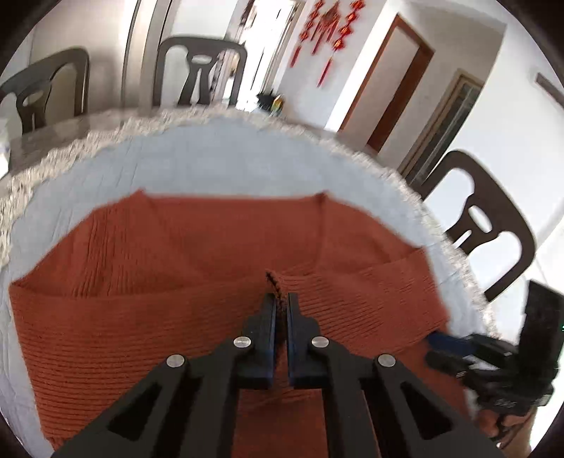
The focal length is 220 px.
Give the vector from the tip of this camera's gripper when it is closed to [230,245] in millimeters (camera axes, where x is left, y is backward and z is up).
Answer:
(36, -29, 31)

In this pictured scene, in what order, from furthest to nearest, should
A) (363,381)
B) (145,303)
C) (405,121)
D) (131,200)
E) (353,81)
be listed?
1. (405,121)
2. (353,81)
3. (131,200)
4. (145,303)
5. (363,381)

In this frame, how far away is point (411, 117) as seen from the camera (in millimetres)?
2029

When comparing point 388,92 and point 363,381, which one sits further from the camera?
point 388,92

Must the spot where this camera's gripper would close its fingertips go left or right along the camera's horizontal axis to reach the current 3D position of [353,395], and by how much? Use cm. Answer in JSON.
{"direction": "right", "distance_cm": 2.2}

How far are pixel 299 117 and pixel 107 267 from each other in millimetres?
2742

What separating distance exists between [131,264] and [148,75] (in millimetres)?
873

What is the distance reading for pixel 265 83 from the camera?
8.708ft

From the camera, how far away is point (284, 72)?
2411 millimetres

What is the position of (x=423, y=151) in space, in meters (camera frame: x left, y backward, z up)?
(-1.814, -2.115, 1.120)

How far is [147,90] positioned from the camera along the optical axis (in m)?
0.583

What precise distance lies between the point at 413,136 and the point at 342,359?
298.8 cm

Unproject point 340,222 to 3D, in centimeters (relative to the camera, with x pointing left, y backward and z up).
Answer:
(-6.4, -21.9, 1.9)

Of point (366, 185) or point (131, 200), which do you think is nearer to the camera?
point (131, 200)

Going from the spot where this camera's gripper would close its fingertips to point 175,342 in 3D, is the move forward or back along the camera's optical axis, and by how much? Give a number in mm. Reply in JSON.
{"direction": "back", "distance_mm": 32}

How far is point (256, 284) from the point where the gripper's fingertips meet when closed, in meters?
0.020

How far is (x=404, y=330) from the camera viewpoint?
157 mm

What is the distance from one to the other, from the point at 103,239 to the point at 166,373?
0.379ft

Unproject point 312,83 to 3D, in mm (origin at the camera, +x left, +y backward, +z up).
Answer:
(-388, -2031, 1835)

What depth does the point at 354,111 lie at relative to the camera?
2010mm

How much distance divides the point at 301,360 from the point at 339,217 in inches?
7.00

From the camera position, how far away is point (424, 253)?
0.233 metres

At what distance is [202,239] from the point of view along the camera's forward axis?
0.154m

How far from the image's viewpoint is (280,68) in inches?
96.53

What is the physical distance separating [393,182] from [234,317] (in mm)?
410

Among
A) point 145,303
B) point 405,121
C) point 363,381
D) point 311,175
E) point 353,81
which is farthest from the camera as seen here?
point 405,121

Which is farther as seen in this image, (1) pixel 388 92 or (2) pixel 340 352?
(1) pixel 388 92
